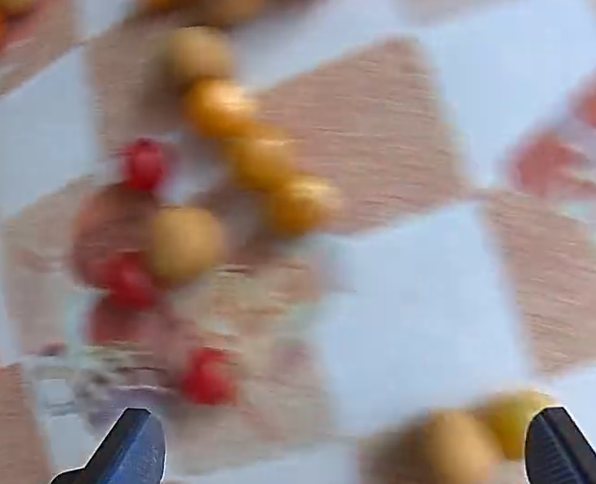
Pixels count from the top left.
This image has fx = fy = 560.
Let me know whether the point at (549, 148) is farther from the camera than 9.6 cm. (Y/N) Y
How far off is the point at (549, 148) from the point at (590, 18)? 5.4 cm
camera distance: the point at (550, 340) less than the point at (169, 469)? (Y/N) Y
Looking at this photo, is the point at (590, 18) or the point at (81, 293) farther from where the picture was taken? the point at (81, 293)
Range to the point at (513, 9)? 17.8 cm
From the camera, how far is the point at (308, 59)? 19.8 cm
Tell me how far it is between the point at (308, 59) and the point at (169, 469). 16.1 cm
